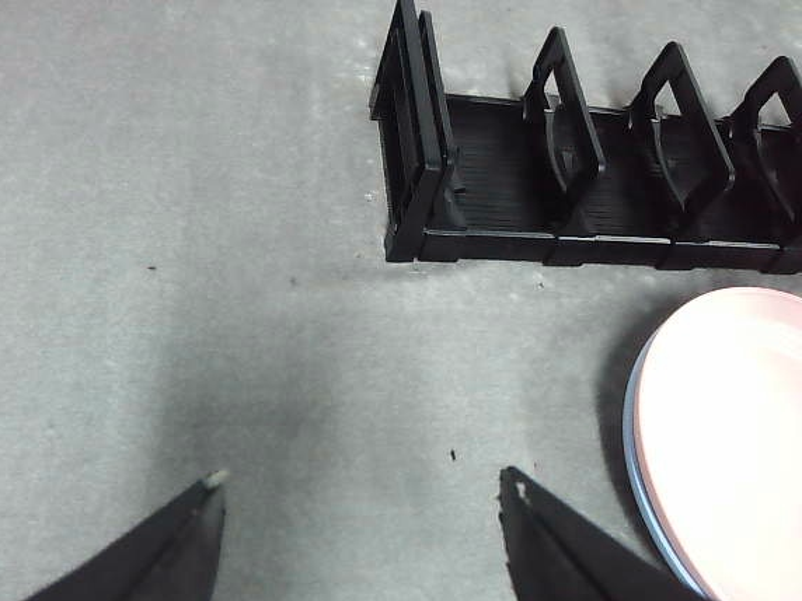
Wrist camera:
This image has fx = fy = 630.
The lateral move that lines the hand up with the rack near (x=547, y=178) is 4.4 in to the right.
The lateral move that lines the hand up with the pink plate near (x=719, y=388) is 7.9 in to the right.
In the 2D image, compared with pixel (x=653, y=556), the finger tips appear higher.
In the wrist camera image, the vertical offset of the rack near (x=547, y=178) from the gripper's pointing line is 1.0 in up.
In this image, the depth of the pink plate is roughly 14.3 in.
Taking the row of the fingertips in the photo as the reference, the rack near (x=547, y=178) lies above it.
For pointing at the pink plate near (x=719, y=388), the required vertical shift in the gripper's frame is down.
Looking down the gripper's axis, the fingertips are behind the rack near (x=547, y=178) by 11.5 in.
